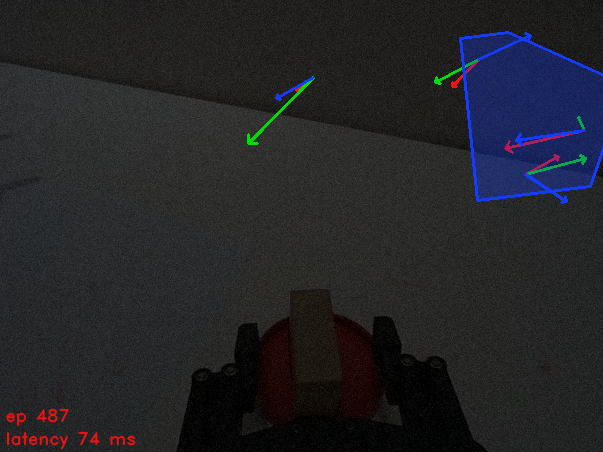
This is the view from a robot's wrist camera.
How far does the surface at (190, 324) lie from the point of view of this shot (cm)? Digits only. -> 23.1
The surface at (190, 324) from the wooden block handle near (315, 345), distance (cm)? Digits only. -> 10.8
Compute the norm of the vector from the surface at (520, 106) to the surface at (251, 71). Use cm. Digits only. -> 25.9
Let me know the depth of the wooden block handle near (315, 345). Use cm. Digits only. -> 14.9
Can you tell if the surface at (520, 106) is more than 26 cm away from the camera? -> Yes.
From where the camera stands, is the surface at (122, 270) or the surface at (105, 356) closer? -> surface at (105, 356)
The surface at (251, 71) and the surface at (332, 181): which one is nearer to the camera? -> surface at (332, 181)
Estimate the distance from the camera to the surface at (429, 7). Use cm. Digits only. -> 33.4
